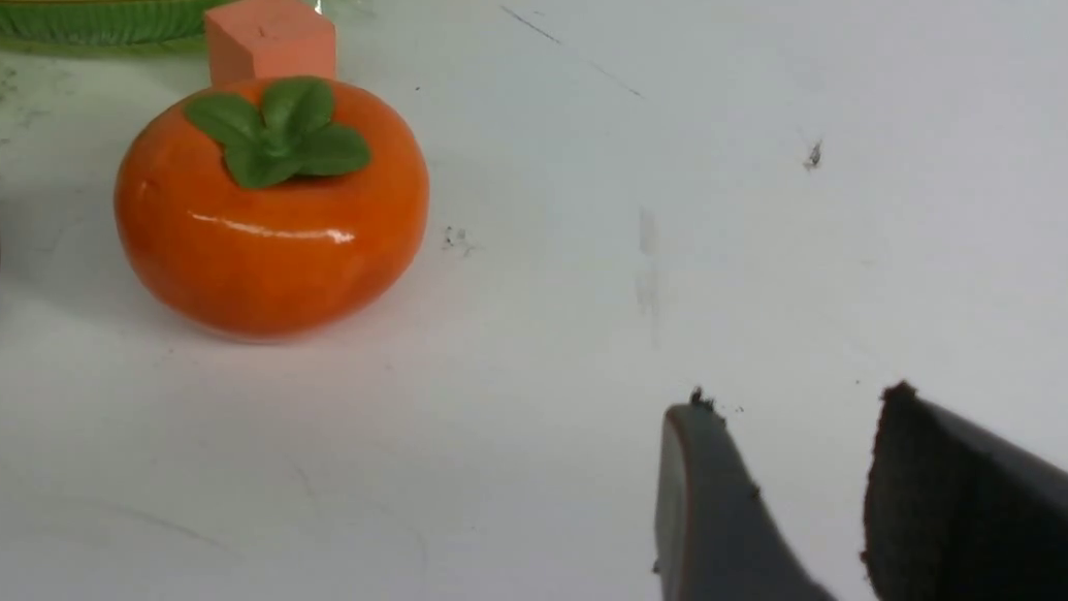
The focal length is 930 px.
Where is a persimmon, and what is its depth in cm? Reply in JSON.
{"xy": [273, 174], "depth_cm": 24.7}
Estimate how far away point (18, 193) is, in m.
0.318
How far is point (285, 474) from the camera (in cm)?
24.7
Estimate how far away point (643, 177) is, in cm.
35.0
